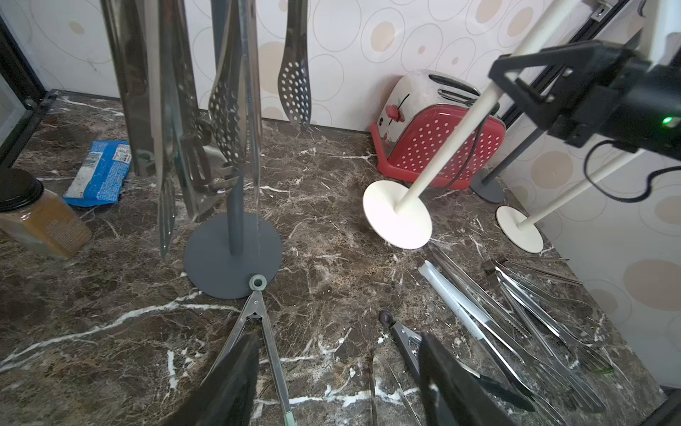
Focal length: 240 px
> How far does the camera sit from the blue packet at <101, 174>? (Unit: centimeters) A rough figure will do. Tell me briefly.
36 cm from the camera.
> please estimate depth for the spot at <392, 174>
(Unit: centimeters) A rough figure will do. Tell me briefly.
Estimated at 58 cm.
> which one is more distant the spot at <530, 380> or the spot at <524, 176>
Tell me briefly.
The spot at <524, 176> is farther.
